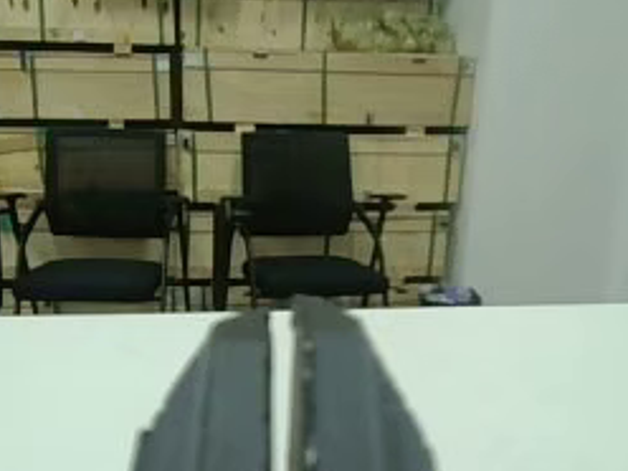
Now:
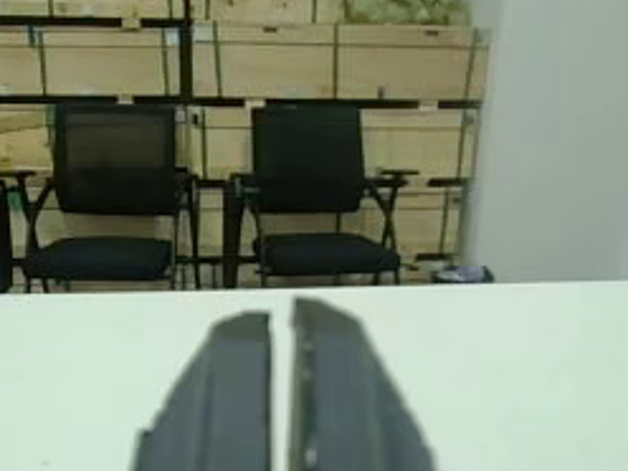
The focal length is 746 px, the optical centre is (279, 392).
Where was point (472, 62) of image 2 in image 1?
[458, 89]
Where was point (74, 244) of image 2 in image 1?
[64, 265]
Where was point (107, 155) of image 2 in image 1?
[97, 178]
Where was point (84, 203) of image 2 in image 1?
[74, 225]
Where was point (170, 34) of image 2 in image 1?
[161, 59]
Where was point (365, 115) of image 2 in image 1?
[354, 140]
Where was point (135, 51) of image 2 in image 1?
[126, 76]
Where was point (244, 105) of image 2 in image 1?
[234, 129]
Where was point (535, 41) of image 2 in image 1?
[520, 69]
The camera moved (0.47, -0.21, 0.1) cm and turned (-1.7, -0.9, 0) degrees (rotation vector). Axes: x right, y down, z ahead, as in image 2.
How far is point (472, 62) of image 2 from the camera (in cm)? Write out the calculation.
Match in image 1: (458, 89)
Lens distortion: small
Without the rotation = (458, 89) rotated by (1.7, 0.9, 0) degrees = (473, 62)
Parallax in x = 473 - 472 = 1 px, too small to triangulate
Depth: about 260.6 cm
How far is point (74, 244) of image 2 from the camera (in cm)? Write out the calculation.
Match in image 1: (64, 265)
Lens distortion: small
Without the rotation = (64, 265) rotated by (1.7, 0.9, 0) degrees = (75, 243)
Parallax in x = 75 - 74 = 1 px, too small to triangulate
Depth: about 243.4 cm
